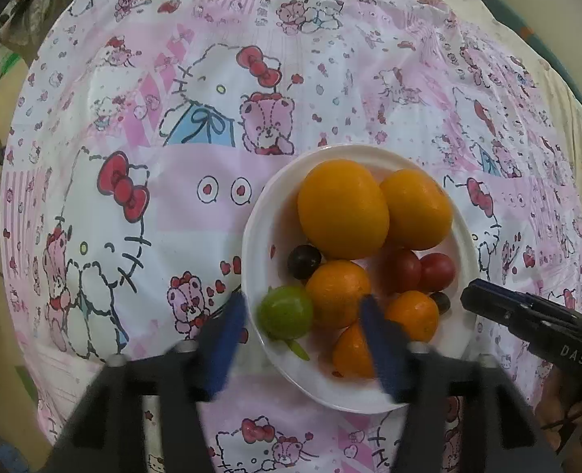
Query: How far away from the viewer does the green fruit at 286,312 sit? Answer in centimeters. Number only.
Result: 12.3
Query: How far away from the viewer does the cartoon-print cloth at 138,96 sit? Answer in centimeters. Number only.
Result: 14.5
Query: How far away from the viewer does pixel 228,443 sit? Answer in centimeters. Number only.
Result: 11.9
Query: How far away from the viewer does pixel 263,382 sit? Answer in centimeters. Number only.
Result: 14.2
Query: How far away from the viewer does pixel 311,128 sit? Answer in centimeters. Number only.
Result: 18.8
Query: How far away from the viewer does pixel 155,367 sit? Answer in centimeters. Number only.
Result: 6.6
